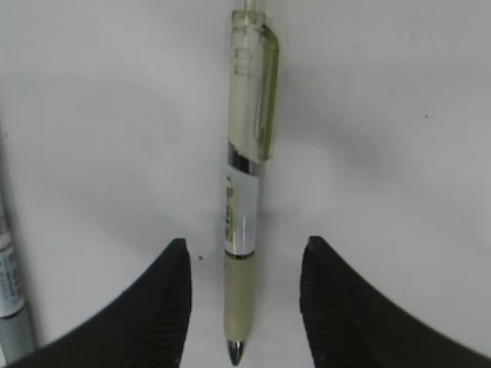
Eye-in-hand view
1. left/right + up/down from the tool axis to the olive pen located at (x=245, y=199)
0.0 inches to the right, then 0.3 inches up
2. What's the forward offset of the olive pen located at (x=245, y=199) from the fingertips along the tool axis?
Approximately 0.7 inches
